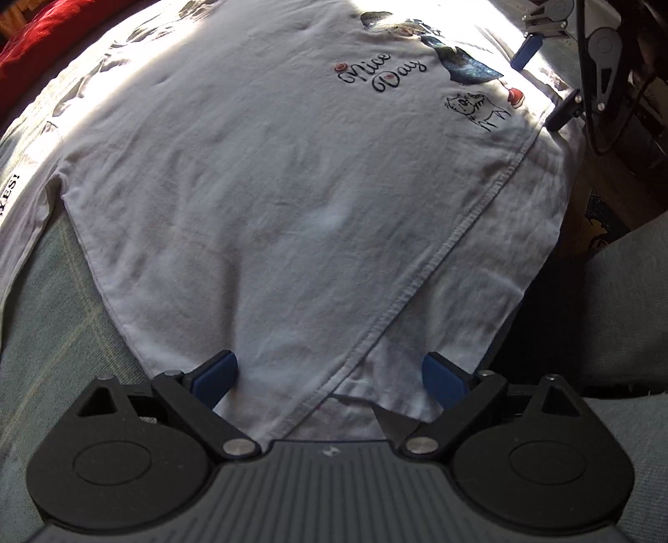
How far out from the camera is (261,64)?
21.5 cm

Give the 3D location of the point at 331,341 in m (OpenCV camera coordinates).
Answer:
(0.001, 0.029, 0.153)

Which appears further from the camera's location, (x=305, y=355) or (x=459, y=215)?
(x=459, y=215)

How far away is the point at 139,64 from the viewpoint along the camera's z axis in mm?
233

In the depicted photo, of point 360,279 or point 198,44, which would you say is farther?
point 198,44

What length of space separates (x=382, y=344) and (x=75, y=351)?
0.195 metres

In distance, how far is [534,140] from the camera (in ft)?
0.642

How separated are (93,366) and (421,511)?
7.72 inches

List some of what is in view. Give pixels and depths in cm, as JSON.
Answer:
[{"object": "white T-shirt", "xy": [259, 176], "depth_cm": 18.1}, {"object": "stitched hem", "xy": [455, 238], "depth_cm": 16.9}, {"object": "teal checked cover", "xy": [63, 313], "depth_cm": 15.9}]

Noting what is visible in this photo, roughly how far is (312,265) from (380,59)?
201 mm

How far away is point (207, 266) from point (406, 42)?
0.879 feet

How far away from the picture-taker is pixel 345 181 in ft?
0.587

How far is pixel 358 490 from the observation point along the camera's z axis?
48mm

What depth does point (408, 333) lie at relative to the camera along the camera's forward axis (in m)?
0.156

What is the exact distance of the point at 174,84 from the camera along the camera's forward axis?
0.698 feet

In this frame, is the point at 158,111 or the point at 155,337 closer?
the point at 155,337

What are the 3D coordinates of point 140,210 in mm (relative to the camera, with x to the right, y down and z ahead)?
(-127, -48, 178)

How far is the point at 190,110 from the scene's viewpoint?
7.93 inches
